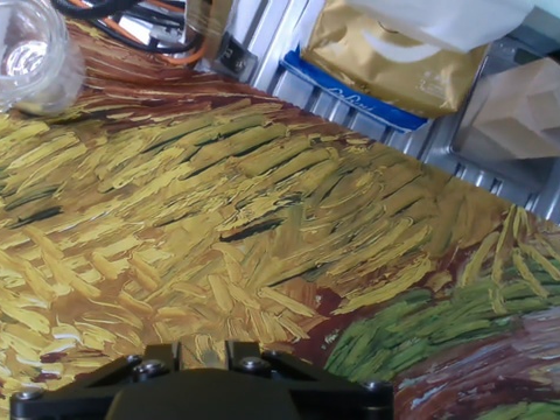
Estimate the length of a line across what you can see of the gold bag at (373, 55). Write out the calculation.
True size ≈ 13.2 cm
Opposite edges: (312, 36), (469, 86)
Apparent size = √((469 - 312)² + (86 - 36)²) = 165 px
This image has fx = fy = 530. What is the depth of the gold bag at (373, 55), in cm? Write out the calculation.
Depth = focal length · true size / apparent size = 530 · 13.2 / 165 = 42.4 cm
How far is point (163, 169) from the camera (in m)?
0.493
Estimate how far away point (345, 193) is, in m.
0.507
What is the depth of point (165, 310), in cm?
49.8
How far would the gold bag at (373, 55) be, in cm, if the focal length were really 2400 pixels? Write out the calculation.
Depth = focal length · true size / apparent size = 2400 · 13.2 / 165 = 192.0 cm
